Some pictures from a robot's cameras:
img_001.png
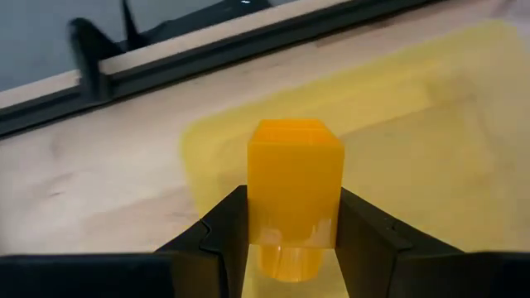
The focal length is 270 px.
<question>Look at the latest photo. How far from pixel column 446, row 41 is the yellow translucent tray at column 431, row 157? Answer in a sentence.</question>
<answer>It's about 4.5 inches.</answer>
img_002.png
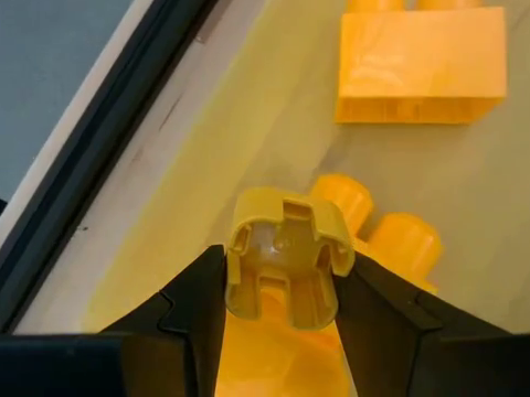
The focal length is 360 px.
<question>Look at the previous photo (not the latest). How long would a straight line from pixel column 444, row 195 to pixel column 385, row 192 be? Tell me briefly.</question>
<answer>~2.1 inches</answer>
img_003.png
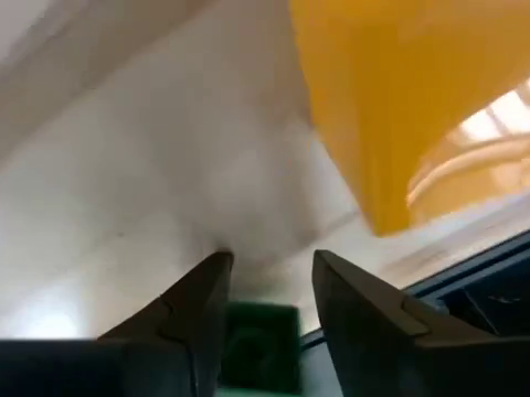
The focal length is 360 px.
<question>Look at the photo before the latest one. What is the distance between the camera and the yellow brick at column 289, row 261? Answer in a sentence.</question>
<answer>I'd say 3.9 inches.</answer>
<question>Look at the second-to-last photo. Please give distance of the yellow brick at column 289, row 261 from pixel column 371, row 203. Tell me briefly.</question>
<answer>Best guess: 2.8 inches.</answer>
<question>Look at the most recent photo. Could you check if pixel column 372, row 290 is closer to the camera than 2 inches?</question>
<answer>Nope.</answer>
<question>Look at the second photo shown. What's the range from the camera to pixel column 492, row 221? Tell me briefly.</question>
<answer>6.5 inches.</answer>
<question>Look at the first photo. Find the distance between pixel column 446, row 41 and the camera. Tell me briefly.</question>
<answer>About 10.0 inches from the camera.</answer>
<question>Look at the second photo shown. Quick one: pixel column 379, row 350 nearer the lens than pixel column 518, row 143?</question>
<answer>Yep.</answer>
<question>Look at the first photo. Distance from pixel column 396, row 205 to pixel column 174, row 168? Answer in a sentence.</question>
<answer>It's about 8.0 inches.</answer>
